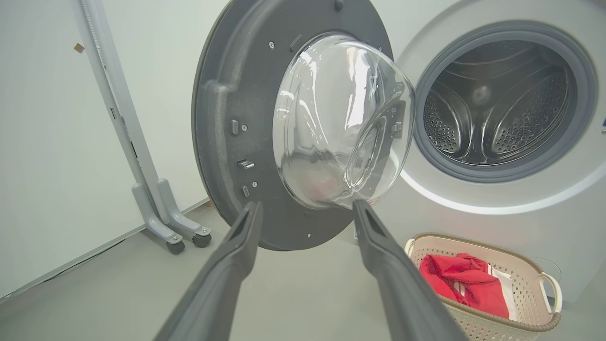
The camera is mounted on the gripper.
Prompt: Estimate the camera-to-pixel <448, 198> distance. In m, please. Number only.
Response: 0.609

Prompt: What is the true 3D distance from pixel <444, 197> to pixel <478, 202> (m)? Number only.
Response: 0.079

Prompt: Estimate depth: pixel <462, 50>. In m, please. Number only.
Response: 0.490

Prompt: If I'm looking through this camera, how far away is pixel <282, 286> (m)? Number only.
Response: 0.591

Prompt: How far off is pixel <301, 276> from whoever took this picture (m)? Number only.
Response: 0.623

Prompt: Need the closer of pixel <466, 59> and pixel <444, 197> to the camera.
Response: pixel <466, 59>

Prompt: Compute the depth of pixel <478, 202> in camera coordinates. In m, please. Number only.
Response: 0.576

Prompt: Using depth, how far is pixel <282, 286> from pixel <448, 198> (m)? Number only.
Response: 0.496

